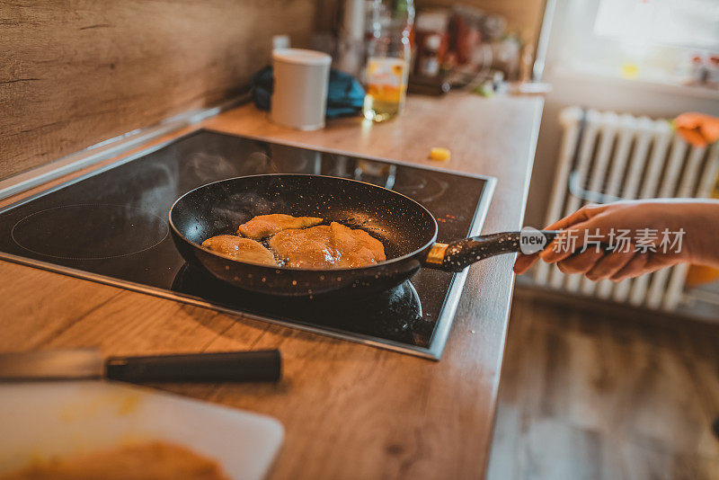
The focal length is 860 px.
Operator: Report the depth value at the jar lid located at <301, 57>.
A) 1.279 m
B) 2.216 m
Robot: A) 1.279 m
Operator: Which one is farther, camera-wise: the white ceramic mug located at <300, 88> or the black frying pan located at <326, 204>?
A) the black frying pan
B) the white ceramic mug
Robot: B) the white ceramic mug
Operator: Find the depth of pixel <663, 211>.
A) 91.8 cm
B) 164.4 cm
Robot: A) 91.8 cm
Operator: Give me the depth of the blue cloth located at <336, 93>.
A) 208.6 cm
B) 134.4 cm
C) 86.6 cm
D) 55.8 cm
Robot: B) 134.4 cm
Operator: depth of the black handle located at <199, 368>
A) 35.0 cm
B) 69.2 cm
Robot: B) 69.2 cm
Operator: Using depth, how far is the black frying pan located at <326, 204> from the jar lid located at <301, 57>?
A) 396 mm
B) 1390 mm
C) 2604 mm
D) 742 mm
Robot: A) 396 mm
